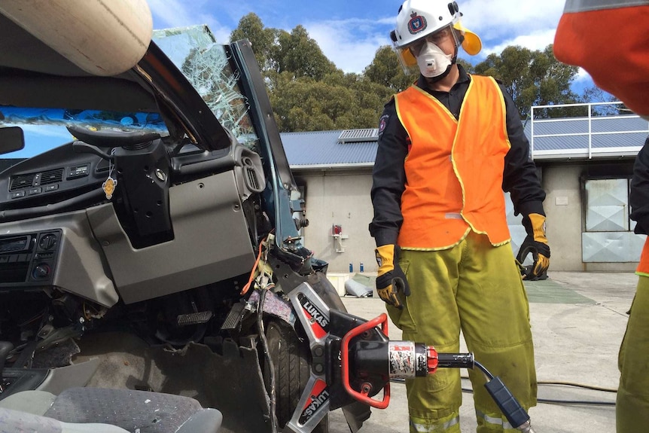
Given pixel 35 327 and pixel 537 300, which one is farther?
pixel 537 300

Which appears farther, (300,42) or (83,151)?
(300,42)

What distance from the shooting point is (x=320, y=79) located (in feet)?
110

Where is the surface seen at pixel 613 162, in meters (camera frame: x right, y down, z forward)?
(7.12, -1.33, 12.42)

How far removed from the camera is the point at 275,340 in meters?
2.40

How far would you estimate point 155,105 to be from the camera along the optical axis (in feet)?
7.00

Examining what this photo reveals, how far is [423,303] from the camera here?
215 centimetres

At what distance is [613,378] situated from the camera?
3.94 metres

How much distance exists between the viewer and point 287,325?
2.41 m

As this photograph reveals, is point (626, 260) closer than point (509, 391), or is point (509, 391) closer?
point (509, 391)

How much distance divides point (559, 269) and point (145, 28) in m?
13.6

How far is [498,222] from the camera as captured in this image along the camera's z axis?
87.9 inches

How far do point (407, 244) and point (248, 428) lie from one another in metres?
1.14

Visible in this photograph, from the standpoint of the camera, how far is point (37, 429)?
918mm

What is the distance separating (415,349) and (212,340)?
1034 millimetres

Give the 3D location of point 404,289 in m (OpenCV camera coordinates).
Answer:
(0.34, 0.31, 2.15)

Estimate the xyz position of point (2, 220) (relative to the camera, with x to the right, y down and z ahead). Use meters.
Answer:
(-1.53, 0.02, 2.40)

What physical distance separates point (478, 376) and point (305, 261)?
0.94m

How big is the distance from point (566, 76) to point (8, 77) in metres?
35.3

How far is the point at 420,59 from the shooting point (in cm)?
233

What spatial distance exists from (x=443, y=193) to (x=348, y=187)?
38.0 ft

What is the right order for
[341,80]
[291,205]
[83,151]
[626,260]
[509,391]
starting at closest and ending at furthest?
[509,391] → [83,151] → [291,205] → [626,260] → [341,80]

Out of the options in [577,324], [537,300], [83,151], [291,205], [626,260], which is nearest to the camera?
[83,151]
